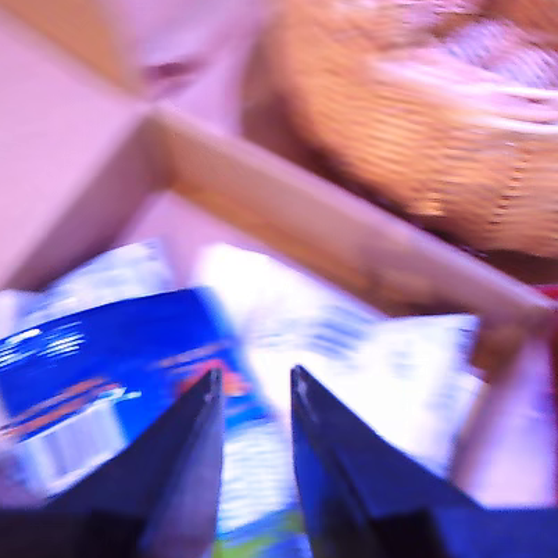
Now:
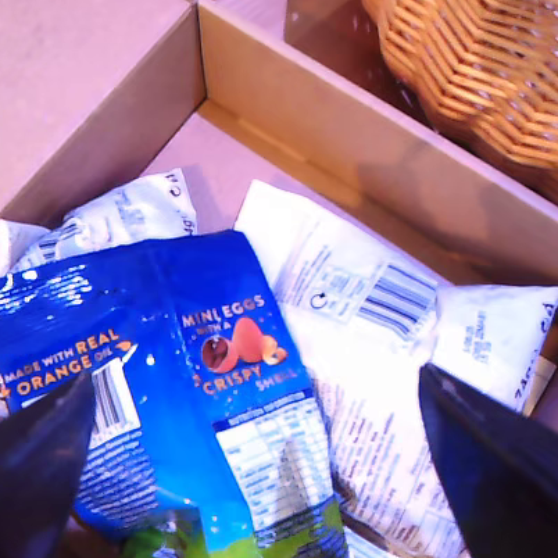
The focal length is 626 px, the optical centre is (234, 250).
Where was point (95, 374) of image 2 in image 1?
[88, 412]
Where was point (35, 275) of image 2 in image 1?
[35, 333]
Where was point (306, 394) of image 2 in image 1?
[266, 420]
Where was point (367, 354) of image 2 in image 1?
hidden
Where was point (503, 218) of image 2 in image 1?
[418, 259]
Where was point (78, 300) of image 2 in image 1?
[70, 351]
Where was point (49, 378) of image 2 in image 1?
[49, 417]
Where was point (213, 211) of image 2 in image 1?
[186, 270]
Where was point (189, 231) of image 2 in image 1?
[165, 288]
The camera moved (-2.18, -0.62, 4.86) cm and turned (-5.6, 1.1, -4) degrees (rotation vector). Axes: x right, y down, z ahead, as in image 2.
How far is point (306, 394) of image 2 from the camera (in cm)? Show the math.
In image 1: (266, 420)
Lens distortion: small
With the camera's turn undone = (266, 420) rotated by (5.6, -1.1, 4) degrees = (244, 357)
Parallax in x = 244 - 306 = -62 px
Pixels from centre = 244 - 234 = 10 px
Depth = (focal length * move right - pixels from centre * move ahead) / parallax = (626 * (-2.18) - 10 * 4.86) / (-62) = (-1364.68 - 48.6) / (-62) = -1413.28 / (-62) = 22.8 cm
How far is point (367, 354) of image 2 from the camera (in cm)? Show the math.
In image 1: hidden, so can't triangulate
Depth ≈ 22.9 cm
